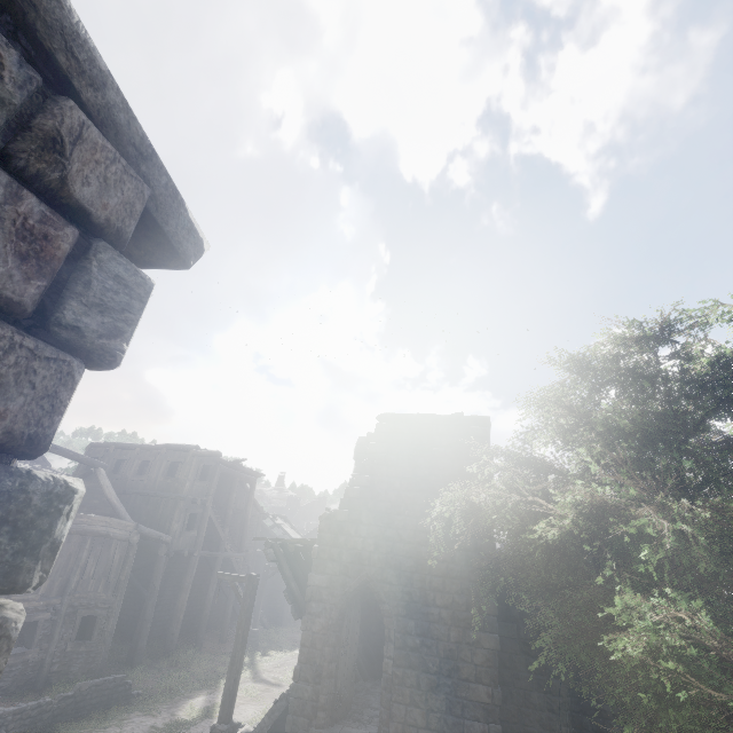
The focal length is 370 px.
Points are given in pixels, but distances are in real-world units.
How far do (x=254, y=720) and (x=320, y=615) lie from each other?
5.58m

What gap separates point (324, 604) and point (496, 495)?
303 inches

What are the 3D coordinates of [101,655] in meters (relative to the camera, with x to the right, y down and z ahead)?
(-11.46, 12.50, 15.84)

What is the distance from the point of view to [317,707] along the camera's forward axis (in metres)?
10.8

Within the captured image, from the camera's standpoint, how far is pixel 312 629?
11.8m

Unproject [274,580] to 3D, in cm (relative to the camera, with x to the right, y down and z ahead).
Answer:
(-806, 1867, 3203)

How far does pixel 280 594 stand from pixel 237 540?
6.98m

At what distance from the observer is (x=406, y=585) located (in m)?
11.8

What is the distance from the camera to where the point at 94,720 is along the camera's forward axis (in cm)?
1173

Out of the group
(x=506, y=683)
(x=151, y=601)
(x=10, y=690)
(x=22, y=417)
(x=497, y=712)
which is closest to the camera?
(x=22, y=417)

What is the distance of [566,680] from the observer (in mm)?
10797

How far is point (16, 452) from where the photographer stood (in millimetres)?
1221

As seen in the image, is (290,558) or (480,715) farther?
(290,558)

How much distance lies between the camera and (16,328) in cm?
123

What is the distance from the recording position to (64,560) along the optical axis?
14883mm

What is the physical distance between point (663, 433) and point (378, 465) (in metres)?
8.83

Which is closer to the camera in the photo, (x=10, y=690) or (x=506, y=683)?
(x=506, y=683)

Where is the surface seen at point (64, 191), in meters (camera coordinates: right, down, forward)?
(-1.11, -0.64, 1.35)

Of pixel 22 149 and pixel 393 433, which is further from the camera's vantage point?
pixel 393 433

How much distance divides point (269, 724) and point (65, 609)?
388 inches

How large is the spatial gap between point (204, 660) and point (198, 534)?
6403 millimetres

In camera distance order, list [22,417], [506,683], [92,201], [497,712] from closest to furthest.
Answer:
[22,417]
[92,201]
[497,712]
[506,683]

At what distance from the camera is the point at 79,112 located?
140 cm
